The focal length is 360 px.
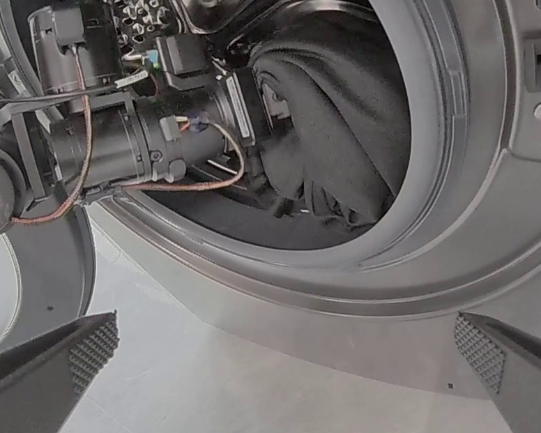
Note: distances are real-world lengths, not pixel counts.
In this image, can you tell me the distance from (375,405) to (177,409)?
0.309 metres

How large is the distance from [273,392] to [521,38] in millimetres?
524

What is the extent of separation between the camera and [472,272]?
20.7 centimetres

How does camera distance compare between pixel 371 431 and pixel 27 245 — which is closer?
pixel 27 245

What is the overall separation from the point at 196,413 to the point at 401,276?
43.9 centimetres

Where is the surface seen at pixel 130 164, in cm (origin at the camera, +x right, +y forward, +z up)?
(-8.1, 20.0, 2.8)

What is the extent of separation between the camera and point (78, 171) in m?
0.191

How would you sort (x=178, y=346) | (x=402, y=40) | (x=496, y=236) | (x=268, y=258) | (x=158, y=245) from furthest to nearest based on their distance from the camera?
(x=178, y=346), (x=158, y=245), (x=268, y=258), (x=496, y=236), (x=402, y=40)

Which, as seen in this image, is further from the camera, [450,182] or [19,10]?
[19,10]

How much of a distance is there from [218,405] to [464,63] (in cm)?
56.2

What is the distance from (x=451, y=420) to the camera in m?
0.384

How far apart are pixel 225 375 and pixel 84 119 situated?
48.7 cm

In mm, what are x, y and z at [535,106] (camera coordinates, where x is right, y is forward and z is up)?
(97, 109, 36)

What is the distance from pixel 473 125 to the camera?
12.7cm

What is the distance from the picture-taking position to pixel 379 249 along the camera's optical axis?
218 mm

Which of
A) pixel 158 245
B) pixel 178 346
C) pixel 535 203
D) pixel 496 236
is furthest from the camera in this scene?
pixel 178 346

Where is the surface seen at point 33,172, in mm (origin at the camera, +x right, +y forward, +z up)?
(-135, 186, 20)

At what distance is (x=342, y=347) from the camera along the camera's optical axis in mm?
395

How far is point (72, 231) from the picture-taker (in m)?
0.358

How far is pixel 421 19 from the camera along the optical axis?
9.9 centimetres

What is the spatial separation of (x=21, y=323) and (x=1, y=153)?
287 mm

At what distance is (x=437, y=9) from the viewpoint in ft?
0.310

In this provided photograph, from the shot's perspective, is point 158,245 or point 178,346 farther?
point 178,346
